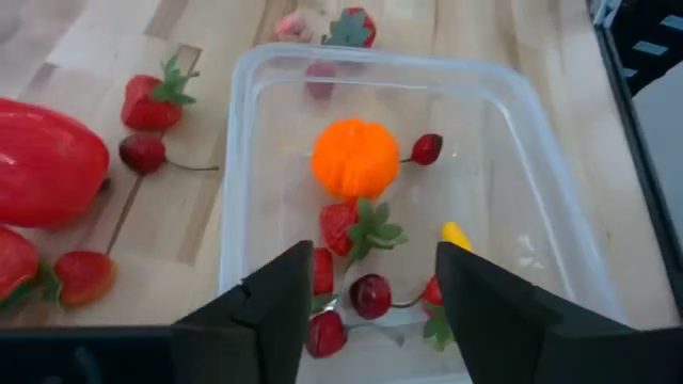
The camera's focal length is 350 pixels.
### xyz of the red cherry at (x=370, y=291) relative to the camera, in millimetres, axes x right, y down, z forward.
(14, 51, 182)

